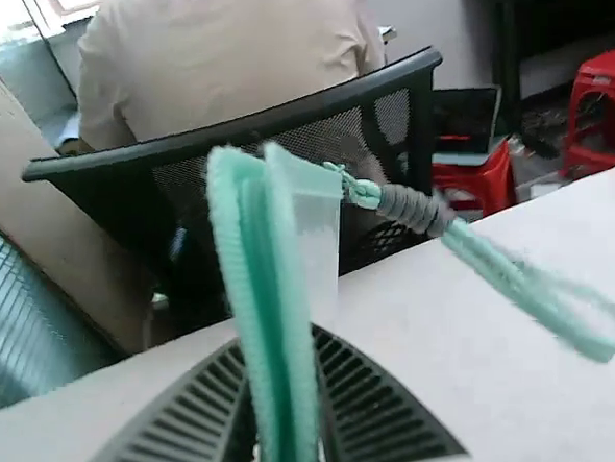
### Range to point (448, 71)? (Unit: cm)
215.1 cm

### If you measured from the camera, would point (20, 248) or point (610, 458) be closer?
Point (610, 458)

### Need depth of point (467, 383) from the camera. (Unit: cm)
35.8 cm

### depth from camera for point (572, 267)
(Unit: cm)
43.5 cm

